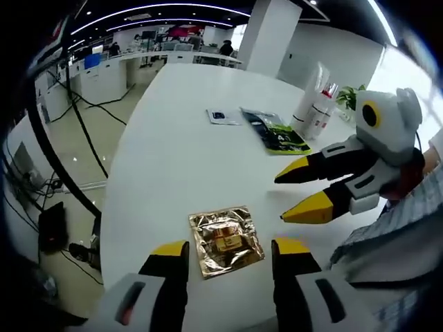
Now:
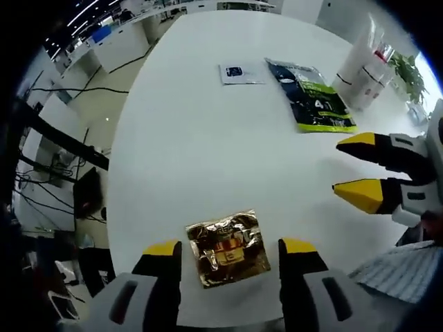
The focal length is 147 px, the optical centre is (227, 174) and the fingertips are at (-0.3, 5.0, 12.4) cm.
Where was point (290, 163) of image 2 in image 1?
[265, 175]
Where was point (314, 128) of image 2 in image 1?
[280, 152]
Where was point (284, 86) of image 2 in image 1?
[255, 126]
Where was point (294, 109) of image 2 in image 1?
[264, 142]
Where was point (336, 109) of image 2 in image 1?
[293, 140]
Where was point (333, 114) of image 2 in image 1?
[292, 143]
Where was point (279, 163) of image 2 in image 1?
[258, 175]
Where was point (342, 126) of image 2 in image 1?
[299, 150]
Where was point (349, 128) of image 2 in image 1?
[304, 152]
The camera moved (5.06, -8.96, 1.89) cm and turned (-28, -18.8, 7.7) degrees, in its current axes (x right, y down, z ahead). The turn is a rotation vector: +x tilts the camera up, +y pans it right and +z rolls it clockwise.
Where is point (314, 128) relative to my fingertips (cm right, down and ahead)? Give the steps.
In image 1: (280, 152)
Lens distortion: too large to triangulate
Depth: about 17.4 cm
Right of the camera: about 12.3 cm
Down from the camera: about -6.6 cm
From the fingertips = (right, down, depth) - fingertips = (12.3, -6.6, 17.4) - (-0.3, 5.0, 12.4) = (12.6, -11.6, 5.0) cm
Would closing now pinch that exact spot? no
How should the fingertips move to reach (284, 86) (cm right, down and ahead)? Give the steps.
In image 1: (255, 126)
Lens distortion: too large to triangulate
Depth: about 19.7 cm
Right of the camera: about 9.5 cm
Down from the camera: about -14.7 cm
From the fingertips = (right, down, depth) - fingertips = (9.5, -14.7, 19.7) - (-0.3, 5.0, 12.4) = (9.8, -19.7, 7.3) cm
Would closing now pinch that exact spot? no
